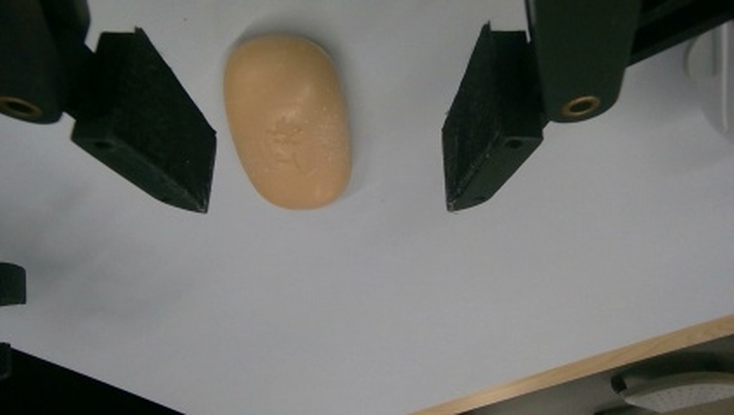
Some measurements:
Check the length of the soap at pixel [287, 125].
About 8.7 cm
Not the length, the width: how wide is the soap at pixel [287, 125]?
About 5.5 cm
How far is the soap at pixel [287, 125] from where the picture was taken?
About 17.0 cm
